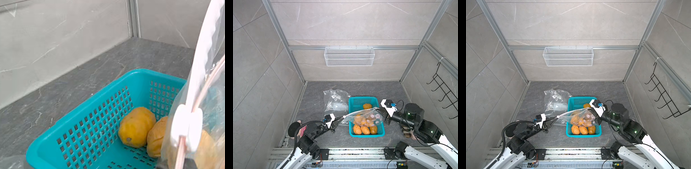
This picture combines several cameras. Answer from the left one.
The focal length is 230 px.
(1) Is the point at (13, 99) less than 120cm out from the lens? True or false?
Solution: True.
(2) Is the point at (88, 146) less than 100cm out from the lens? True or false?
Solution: True.
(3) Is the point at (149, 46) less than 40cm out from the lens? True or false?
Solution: False.
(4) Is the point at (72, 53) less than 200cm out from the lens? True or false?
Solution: True.
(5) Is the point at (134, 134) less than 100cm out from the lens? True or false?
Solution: True.
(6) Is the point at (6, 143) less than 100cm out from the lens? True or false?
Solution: True.
